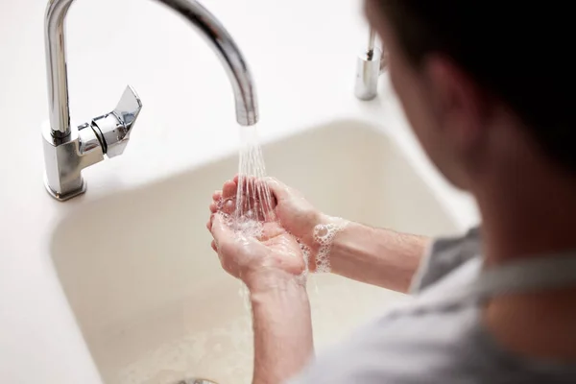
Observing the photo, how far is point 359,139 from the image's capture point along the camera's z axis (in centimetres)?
100

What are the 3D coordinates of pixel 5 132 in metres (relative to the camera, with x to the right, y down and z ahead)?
(-0.33, -0.07, 0.90)

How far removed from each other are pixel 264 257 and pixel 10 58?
44cm

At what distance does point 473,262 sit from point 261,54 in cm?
59

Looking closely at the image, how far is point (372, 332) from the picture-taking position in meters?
0.48

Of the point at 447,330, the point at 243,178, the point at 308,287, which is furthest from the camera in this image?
the point at 308,287

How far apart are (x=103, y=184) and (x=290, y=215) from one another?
8.7 inches

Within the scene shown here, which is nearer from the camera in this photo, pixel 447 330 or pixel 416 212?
pixel 447 330

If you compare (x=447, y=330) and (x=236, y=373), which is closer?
(x=447, y=330)

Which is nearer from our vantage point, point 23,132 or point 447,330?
point 447,330

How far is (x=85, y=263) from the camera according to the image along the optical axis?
90cm

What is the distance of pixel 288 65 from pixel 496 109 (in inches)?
27.3

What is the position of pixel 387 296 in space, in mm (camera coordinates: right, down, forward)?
(137, 143, 1053)

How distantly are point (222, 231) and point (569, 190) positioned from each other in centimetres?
51

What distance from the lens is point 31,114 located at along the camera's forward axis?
93 centimetres

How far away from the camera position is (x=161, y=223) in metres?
0.94

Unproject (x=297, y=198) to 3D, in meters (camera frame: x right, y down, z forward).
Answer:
(0.01, 0.01, 0.87)

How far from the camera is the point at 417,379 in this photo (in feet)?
1.43

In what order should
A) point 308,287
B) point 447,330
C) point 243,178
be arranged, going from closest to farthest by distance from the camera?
point 447,330 < point 243,178 < point 308,287

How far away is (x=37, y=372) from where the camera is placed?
71 cm

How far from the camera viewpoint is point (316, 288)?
1065 millimetres

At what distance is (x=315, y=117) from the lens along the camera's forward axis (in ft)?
3.20

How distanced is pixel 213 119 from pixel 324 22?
0.81 ft
